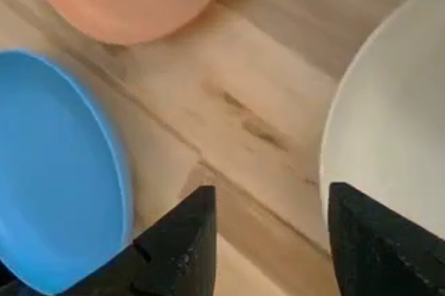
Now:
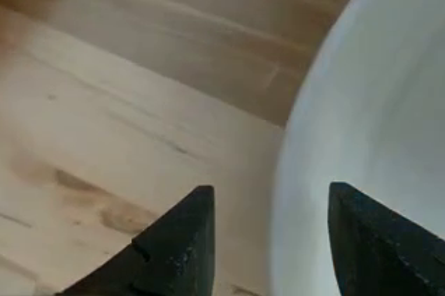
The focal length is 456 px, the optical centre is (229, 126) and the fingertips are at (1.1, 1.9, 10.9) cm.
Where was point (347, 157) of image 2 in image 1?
[374, 123]
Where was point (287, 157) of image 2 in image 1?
[335, 111]
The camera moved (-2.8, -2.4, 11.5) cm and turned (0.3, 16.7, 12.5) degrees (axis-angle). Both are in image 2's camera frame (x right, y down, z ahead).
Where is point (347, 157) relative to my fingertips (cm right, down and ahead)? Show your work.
Same point in image 1: (374, 123)
Lens distortion: small
With the camera's turn undone = (374, 123) rotated by (-0.3, -16.7, -12.5) degrees = (234, 110)
Disparity in x = 234 - 347 = -113 px
Pixels from centre = 234 - 229 = 5 px
Depth = (focal length * move right - pixels from centre * move ahead) / disparity = (456 * (-2.8) - 5 * 11.5) / (-113) = (-1276.8 - 57.5) / (-113) = -1334.3 / (-113) = 11.8 cm
Right of the camera = (x - centre x) * depth / focal length = (347 - 229) * 11.8 / 456 = 3.1 cm
Down from the camera = (y - centre y) * depth / focal length = (157 - 126) * 11.8 / 456 = 0.8 cm
Offset = (right, down, depth) - fingertips = (3.1, 0.8, 11.8) - (1.1, 1.9, 10.9) = (2.0, -1.1, 0.9) cm
Would closing now pinch that exact spot? maybe
